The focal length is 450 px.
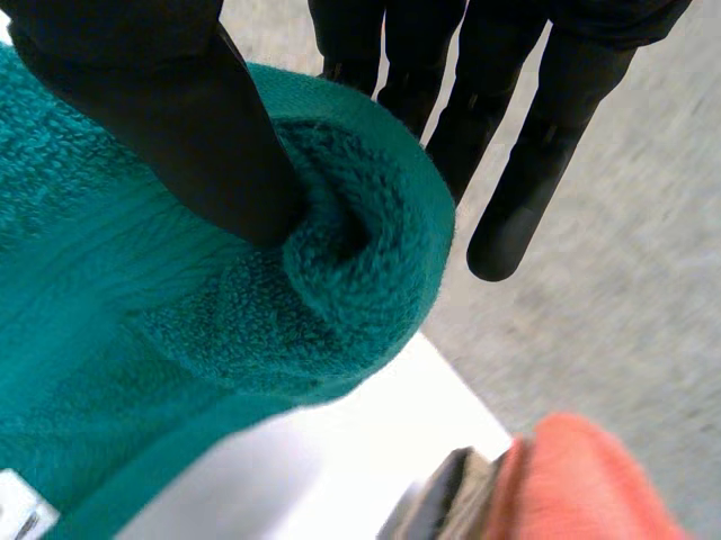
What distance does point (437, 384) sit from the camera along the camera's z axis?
60.0 centimetres

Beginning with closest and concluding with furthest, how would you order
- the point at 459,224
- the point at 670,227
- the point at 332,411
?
the point at 332,411, the point at 670,227, the point at 459,224

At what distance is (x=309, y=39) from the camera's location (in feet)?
2.302

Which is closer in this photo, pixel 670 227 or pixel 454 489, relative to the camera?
pixel 454 489

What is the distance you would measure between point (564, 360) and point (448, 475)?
1.161 ft

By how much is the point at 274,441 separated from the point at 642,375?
479mm

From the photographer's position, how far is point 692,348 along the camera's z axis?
0.533 metres

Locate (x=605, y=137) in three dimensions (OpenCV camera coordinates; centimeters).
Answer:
(30.8, -15.9, 54.5)

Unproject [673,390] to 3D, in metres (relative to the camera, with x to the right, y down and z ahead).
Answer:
(0.394, 0.155, 0.547)

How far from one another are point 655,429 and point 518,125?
42.9 cm

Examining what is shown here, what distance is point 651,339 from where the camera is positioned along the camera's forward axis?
0.550 metres

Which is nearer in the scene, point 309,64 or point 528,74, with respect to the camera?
point 528,74

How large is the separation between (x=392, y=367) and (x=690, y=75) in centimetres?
48.2

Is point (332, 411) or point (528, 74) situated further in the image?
point (528, 74)

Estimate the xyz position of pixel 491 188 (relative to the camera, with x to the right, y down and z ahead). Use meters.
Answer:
(0.186, -0.107, 0.611)

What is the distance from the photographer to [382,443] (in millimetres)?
429

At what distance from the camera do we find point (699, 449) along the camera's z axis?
0.543m

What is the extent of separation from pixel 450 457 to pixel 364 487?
0.088 m

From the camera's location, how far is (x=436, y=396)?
0.572m

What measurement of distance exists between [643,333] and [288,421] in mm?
459

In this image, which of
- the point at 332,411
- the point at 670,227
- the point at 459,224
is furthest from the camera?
the point at 459,224

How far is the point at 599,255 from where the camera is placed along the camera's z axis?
56.4 centimetres

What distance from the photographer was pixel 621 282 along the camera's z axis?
0.557m
